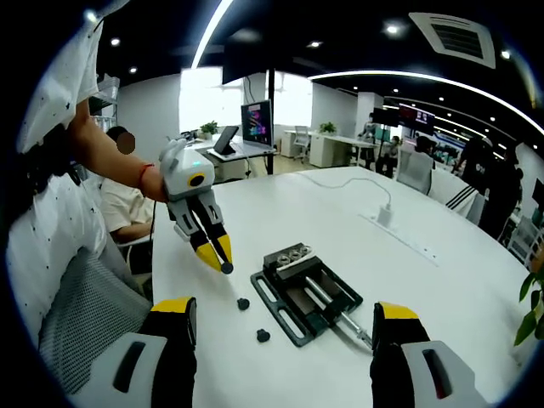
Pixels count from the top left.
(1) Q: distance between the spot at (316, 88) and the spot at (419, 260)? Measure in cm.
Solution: approximately 570.3 centimetres
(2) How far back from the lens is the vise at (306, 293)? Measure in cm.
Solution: approximately 25.0 centimetres
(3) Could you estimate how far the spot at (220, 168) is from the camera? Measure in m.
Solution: approximately 2.871 metres
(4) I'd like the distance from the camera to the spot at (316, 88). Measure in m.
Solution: approximately 4.372 metres
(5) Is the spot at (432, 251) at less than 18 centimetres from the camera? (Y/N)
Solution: N
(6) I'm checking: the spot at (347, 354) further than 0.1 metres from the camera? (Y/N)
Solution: Y
